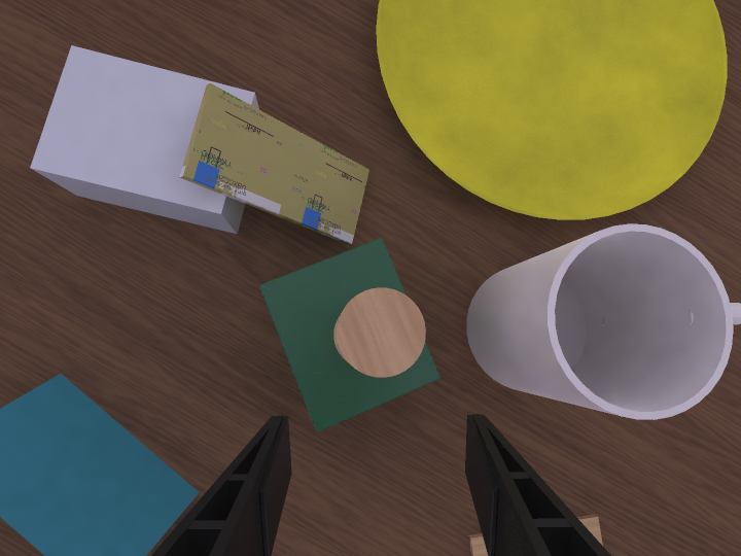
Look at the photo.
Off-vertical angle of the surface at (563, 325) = 90 deg
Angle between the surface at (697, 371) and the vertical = 0 deg
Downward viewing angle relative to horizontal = 81 deg
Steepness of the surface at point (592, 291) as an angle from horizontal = 90 deg
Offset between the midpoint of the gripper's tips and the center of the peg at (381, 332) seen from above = 27 millimetres
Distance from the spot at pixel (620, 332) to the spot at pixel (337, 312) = 156 millimetres
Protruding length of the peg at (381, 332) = 60 millimetres
